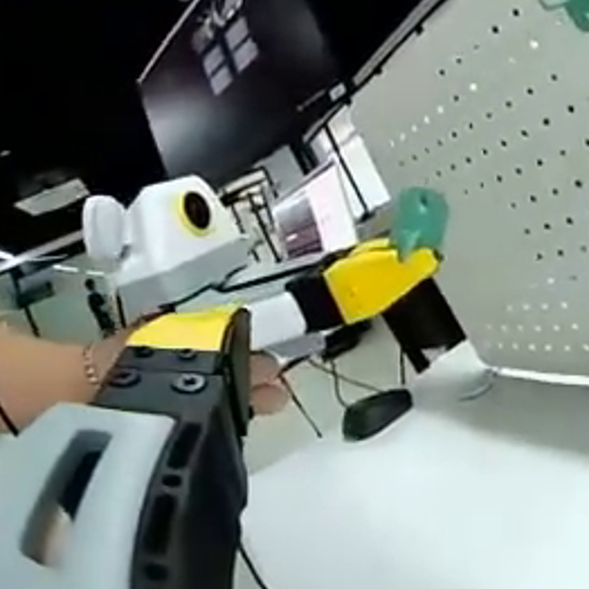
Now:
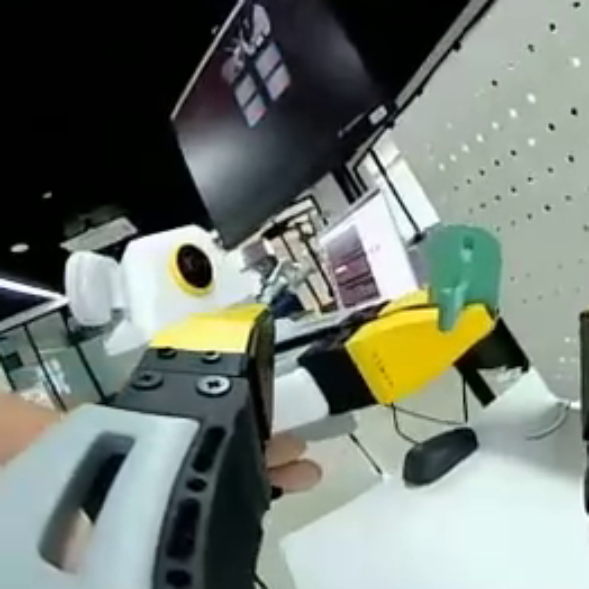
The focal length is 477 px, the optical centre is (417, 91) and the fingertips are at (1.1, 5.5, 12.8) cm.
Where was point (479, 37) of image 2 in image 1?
[441, 22]
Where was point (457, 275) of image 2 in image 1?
[413, 222]
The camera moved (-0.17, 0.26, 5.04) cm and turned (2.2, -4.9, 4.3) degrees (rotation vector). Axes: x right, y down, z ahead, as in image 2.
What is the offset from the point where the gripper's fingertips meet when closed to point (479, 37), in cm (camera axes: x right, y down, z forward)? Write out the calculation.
Same point in image 1: (441, 22)
Lens distortion: small
Corrected for the turn = (441, 22) rotated by (-2.2, 4.9, -4.3) degrees = (477, 37)
Disparity in x = 477 - 479 = -2 px, too small to triangulate
Estimated depth ~ 35.4 cm
Right of the camera = (x - centre x) * depth / focal length = (479 - 417) * 35.4 / 477 = 4.6 cm
Down from the camera = (y - centre y) * depth / focal length = (37 - 91) * 35.4 / 477 = -4.0 cm
Offset = (right, down, depth) - fingertips = (4.6, -4.0, 35.4) - (1.1, 5.5, 12.8) = (3.5, -9.5, 22.6) cm
Would closing now pinch that exact spot? no
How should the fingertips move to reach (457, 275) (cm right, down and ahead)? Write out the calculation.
Same point in image 1: (413, 222)
Lens distortion: too large to triangulate
Estimated depth ~ 16.1 cm
Right of the camera ~ 1.4 cm
Down from the camera ~ 6.6 cm
Offset = (right, down, depth) - fingertips = (1.4, 6.6, 16.1) - (1.1, 5.5, 12.8) = (0.3, 1.1, 3.3) cm
Would closing now pinch that exact spot? no
